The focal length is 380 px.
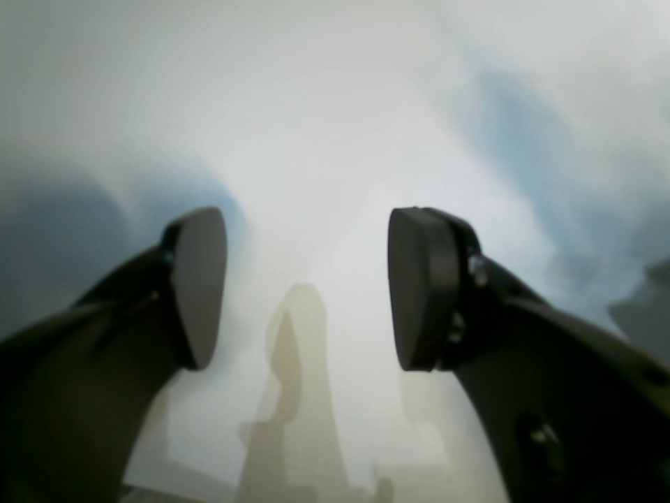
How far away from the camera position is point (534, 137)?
20.3 cm

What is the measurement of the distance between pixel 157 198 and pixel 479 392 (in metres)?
0.165

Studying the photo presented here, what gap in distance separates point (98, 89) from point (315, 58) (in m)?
0.113

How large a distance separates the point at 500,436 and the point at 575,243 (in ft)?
0.501

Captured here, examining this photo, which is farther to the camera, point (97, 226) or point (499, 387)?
point (97, 226)

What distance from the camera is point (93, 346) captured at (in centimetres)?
6.2

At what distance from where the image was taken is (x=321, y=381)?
17.8cm

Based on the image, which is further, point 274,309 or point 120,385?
point 274,309

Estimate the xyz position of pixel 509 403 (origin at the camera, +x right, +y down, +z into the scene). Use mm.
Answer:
(34, 29, 75)

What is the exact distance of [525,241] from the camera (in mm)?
195

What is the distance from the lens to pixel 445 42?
0.678 ft

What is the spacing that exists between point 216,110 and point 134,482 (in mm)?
182

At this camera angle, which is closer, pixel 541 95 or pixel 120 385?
pixel 120 385

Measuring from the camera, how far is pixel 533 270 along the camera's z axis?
193 millimetres

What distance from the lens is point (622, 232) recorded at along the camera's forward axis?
199 mm

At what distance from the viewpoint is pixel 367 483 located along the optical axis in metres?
0.174

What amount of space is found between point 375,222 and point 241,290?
0.074 metres

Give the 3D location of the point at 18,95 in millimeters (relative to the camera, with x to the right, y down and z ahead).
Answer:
(-162, -80, 184)

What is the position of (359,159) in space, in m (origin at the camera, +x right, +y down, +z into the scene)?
(0.012, -0.047, 0.194)

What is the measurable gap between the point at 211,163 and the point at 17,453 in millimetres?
158

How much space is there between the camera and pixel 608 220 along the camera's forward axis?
199 millimetres
